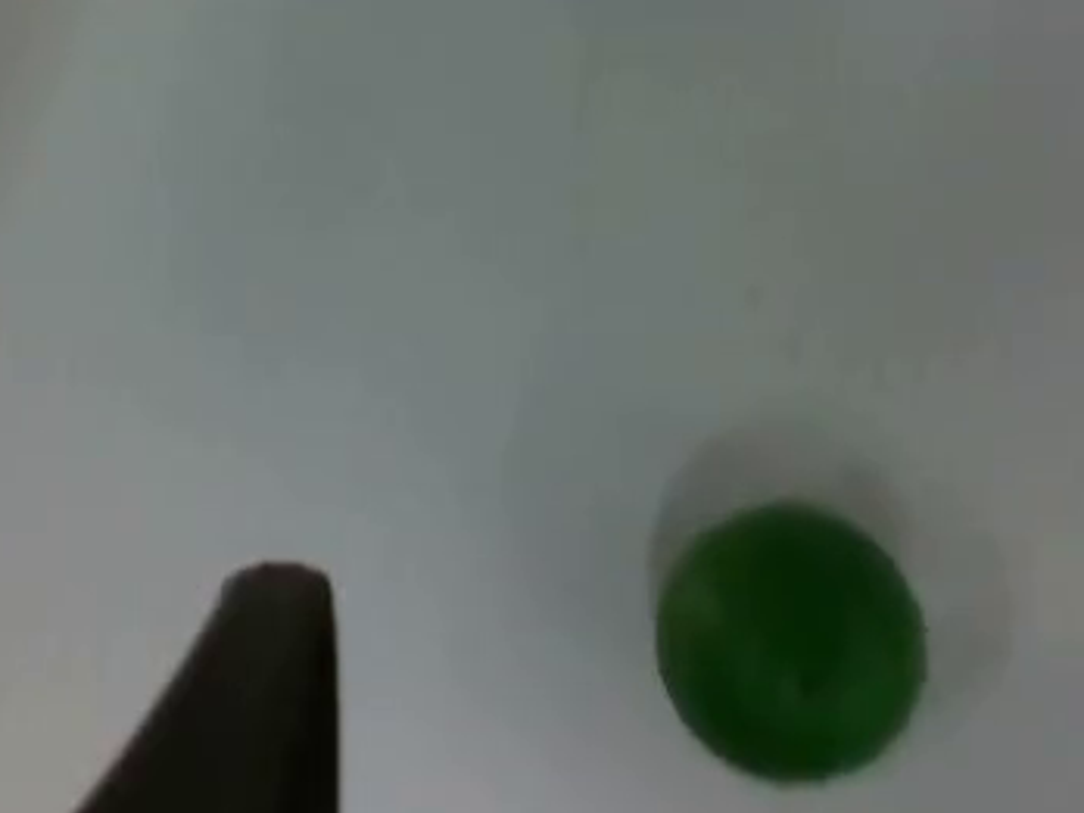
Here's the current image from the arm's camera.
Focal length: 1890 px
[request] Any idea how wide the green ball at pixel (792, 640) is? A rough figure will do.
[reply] approximately 4 cm
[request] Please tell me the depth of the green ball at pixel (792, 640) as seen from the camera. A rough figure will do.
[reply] approximately 31 cm
